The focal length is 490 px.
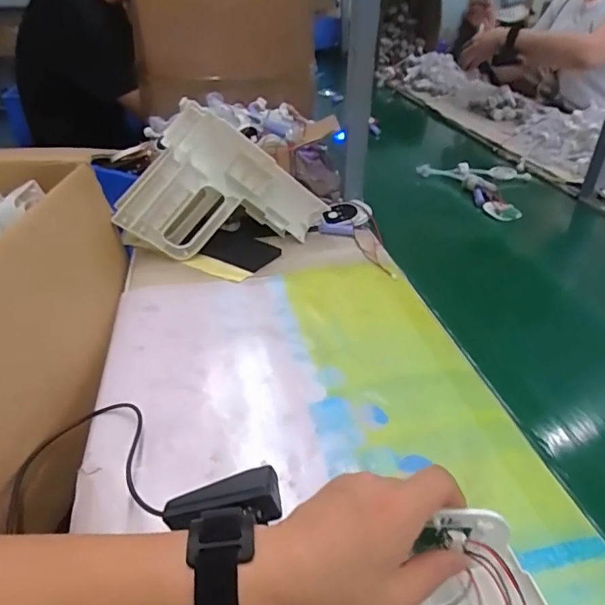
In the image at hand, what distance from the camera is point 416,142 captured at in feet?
5.780

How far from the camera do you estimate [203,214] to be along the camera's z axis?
67.1cm

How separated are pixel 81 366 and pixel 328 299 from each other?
27.3 cm

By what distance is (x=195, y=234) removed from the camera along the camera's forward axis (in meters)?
0.658

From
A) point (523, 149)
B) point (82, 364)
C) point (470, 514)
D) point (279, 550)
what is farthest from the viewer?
point (523, 149)

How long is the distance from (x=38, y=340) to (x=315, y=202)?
395mm

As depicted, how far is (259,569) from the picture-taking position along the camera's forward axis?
247 mm

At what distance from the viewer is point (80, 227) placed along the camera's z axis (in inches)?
20.39

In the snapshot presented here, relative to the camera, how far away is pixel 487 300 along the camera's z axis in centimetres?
176.0

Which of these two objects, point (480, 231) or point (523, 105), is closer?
point (523, 105)

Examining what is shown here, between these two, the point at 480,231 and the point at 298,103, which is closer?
the point at 298,103

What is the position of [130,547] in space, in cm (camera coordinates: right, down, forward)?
(-9.3, 13.3, 26.4)

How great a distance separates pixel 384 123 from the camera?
1.746m

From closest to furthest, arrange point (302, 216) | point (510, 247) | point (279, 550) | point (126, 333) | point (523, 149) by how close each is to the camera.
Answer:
point (279, 550), point (126, 333), point (302, 216), point (523, 149), point (510, 247)

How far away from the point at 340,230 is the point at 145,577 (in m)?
0.548

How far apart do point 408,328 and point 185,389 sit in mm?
236

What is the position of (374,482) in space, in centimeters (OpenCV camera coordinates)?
(3.9, 9.7, 26.3)

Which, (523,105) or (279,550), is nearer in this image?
(279,550)

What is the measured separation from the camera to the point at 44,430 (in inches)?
16.10

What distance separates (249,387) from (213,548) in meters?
0.204

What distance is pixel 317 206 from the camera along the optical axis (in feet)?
2.226

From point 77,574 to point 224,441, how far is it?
165 millimetres

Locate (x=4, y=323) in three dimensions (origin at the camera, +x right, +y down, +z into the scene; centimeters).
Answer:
(-22.8, 1.6, 37.4)
